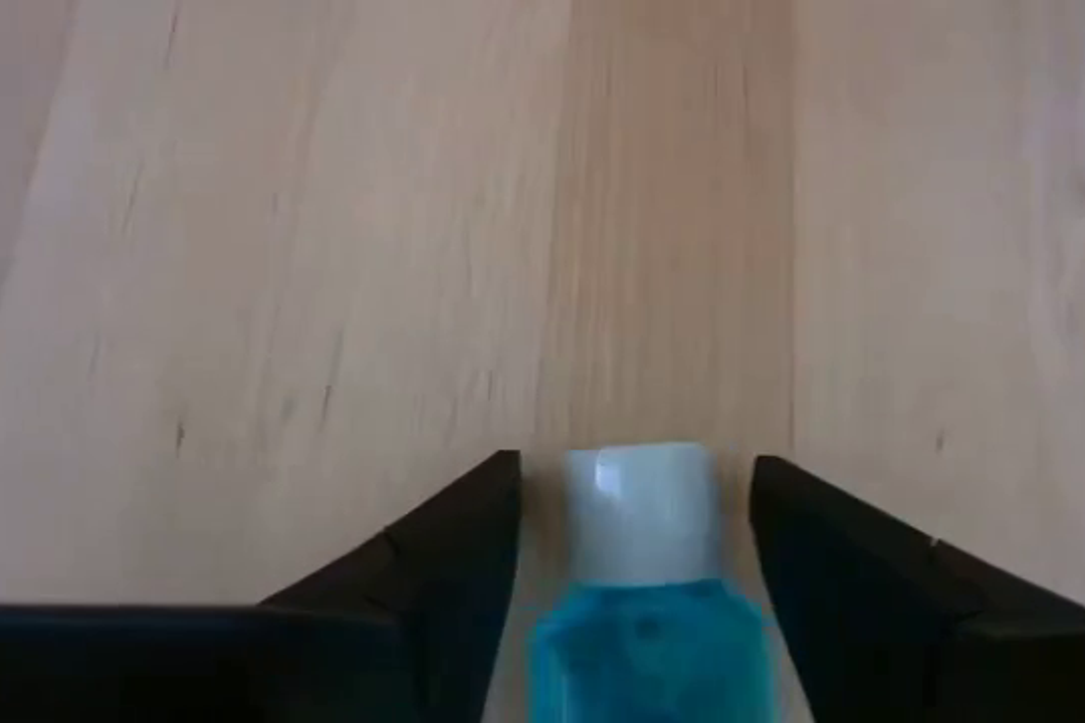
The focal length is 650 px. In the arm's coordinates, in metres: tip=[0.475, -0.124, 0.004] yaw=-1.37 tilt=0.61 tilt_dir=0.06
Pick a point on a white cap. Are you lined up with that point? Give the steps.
White cap: at (643, 515)
Going straight down, the gripper lands at: (634, 481)
Error right in the picture ≈ 0.000 m
Error up in the picture ≈ -0.005 m
Picture right, in the arm's axes = (cos(yaw), sin(yaw)) = (cos(-1.37), sin(-1.37)) = (0.199, -0.980)
Picture up, in the arm's axes = (-sin(yaw), cos(yaw)) = (0.980, 0.199)
Move = error right × picture right + error up × picture up = 0.000 × (0.199, -0.980) + (-0.005) × (0.980, 0.199) = (-0.005, -0.001) m
Target = tip + move = (0.475, -0.124) + (-0.005, -0.001) = (0.470, -0.125) m
Length of the move = √((-0.005)² + (-0.001)²) = 0.005 m
Lined up (within 0.02 m)? 0.005 < 0.02, so yes
